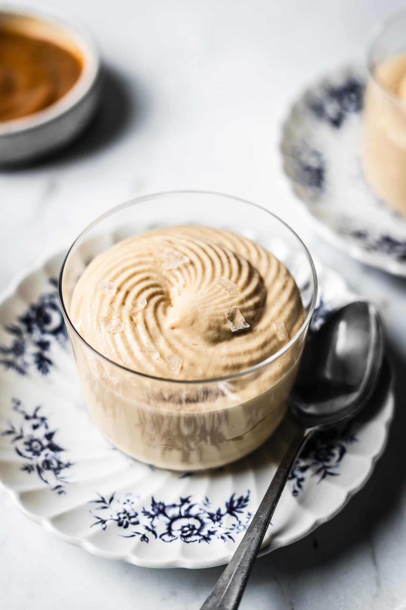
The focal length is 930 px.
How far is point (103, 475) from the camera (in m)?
0.314
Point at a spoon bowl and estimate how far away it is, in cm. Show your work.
Location: (339, 366)
Opposite edges: (309, 426), (370, 304)
Size in pixels = √((370 - 309)² + (426 - 304)²) = 136 px
Physical size ≈ 5.0 cm
Distance from the camera = focal length × physical size / size in pixels = 930 × 5.0 / 136 = 34.2 cm
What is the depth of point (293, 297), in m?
0.310
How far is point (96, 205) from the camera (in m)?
0.441
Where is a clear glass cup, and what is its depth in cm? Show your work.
Location: (173, 401)
Opposite edges: (183, 469), (193, 191)
Size in pixels = √((193 - 183)² + (469 - 191)²) = 278 px
Physical size ≈ 9.0 cm
Distance from the camera = focal length × physical size / size in pixels = 930 × 9.0 / 278 = 30.1 cm
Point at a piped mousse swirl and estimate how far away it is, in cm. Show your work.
Location: (186, 302)
Opposite edges: (71, 302), (301, 304)
Size in pixels = √((301 - 71)² + (304 - 302)²) = 230 px
Physical size ≈ 7.4 cm
Distance from the camera = focal length × physical size / size in pixels = 930 × 7.4 / 230 = 29.9 cm
